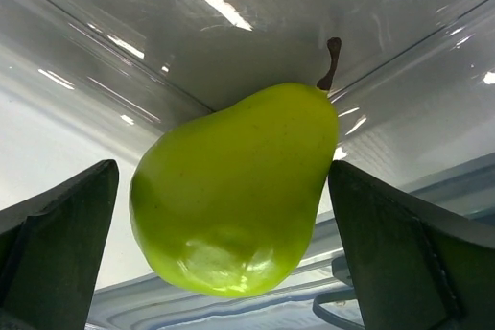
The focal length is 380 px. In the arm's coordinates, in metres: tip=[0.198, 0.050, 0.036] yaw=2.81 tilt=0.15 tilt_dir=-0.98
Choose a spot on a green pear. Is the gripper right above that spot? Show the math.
Green pear: pixel (227, 187)
Where the gripper would land: (221, 169)
Error right in the image ~ 0.005 m
Error up in the image ~ 0.017 m (measured in the arm's xy plane; from this camera angle, the point appears below the landing spot)
Image right, in the arm's axes = (cos(yaw), sin(yaw)) = (cos(2.81), sin(2.81)) = (-0.946, 0.326)
Image up, in the arm's axes = (-sin(yaw), cos(yaw)) = (-0.326, -0.946)
Move = error right * image right + error up * image up = 0.005 * (-0.946, 0.326) + 0.017 * (-0.326, -0.946) = (-0.010, -0.014) m
Goal = tip + move = (0.198, 0.050) + (-0.010, -0.014) = (0.188, 0.036) m
Length of the move = sqrt((-0.010)**2 + (-0.014)**2) = 0.017 m
Lined up (within 0.02 m)? 0.017 < 0.02, so yes
